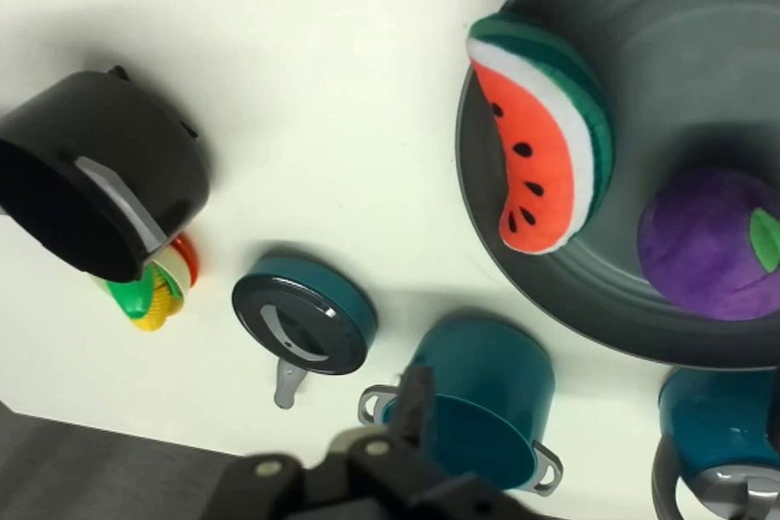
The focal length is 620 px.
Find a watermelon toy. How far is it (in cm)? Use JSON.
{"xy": [538, 83], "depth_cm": 24.3}
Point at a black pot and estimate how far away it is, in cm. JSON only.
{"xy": [86, 162], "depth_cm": 33.5}
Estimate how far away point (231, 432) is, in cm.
74.6
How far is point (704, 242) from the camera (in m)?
0.26
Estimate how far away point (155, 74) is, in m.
0.38
